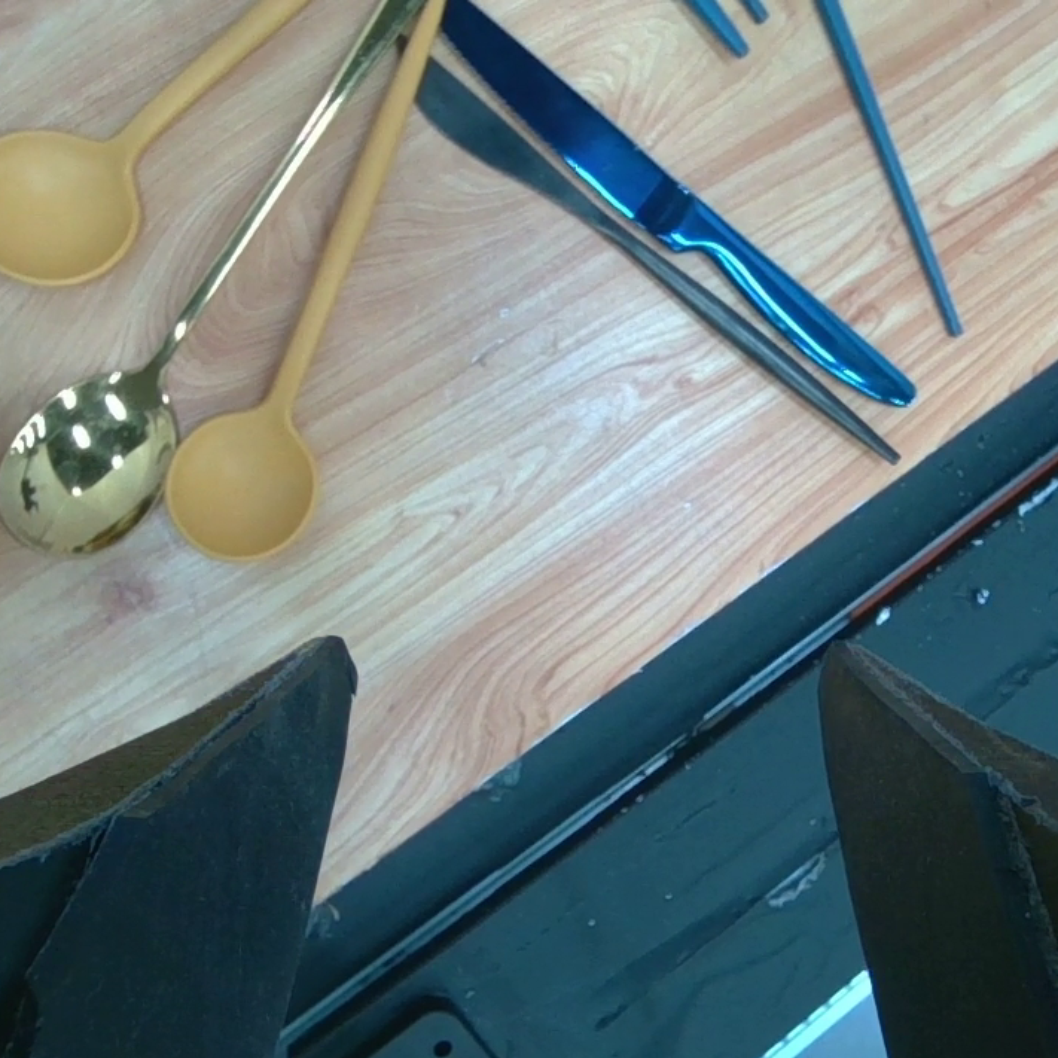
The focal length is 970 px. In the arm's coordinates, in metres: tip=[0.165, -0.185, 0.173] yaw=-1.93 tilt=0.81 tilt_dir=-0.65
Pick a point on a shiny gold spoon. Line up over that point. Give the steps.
Shiny gold spoon: at (88, 457)
Going straight down, the gripper lands at: (438, 551)
Error right in the image ≈ -0.097 m
Error up in the image ≈ 0.030 m
Image right, in the arm's axes = (cos(yaw), sin(yaw)) = (cos(-1.93), sin(-1.93)) = (-0.352, -0.936)
Image up, in the arm's axes = (-sin(yaw), cos(yaw)) = (0.936, -0.352)
Move = error right · image right + error up · image up = -0.097 · (-0.352, -0.936) + 0.030 · (0.936, -0.352) = (0.062, 0.080) m
Goal = tip + move = (0.165, -0.185) + (0.062, 0.080) = (0.227, -0.105) m
Distance to move = √(0.062² + 0.080²) = 0.101 m
Lined up to begin with (within 0.02 m)? 0.101 ≥ 0.02, so no
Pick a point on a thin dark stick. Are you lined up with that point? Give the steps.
Thin dark stick: at (889, 158)
Going straight down, the gripper lands at: (438, 551)
Error right in the image ≈ 0.155 m
Error up in the image ≈ 0.134 m
Image right, in the arm's axes = (cos(yaw), sin(yaw)) = (cos(-1.93), sin(-1.93)) = (-0.352, -0.936)
Image up, in the arm's axes = (-sin(yaw), cos(yaw)) = (0.936, -0.352)
Move = error right · image right + error up · image up = 0.155 · (-0.352, -0.936) + 0.134 · (0.936, -0.352) = (0.071, -0.192) m
Goal = tip + move = (0.165, -0.185) + (0.071, -0.192) = (0.236, -0.377) m
Distance to move = √(0.071² + (-0.192)²) = 0.205 m
Lined up (within 0.02 m)? 0.205 ≥ 0.02, so no
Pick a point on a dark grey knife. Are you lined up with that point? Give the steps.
Dark grey knife: at (642, 249)
Going straight down, the gripper lands at: (438, 551)
Error right in the image ≈ 0.065 m
Error up in the image ≈ 0.097 m
Image right, in the arm's axes = (cos(yaw), sin(yaw)) = (cos(-1.93), sin(-1.93)) = (-0.352, -0.936)
Image up, in the arm's axes = (-sin(yaw), cos(yaw)) = (0.936, -0.352)
Move = error right · image right + error up · image up = 0.065 · (-0.352, -0.936) + 0.097 · (0.936, -0.352) = (0.068, -0.095) m
Goal = tip + move = (0.165, -0.185) + (0.068, -0.095) = (0.233, -0.280) m
Distance to move = √(0.068² + (-0.095)²) = 0.117 m
Lined up (within 0.02 m)? 0.117 ≥ 0.02, so no
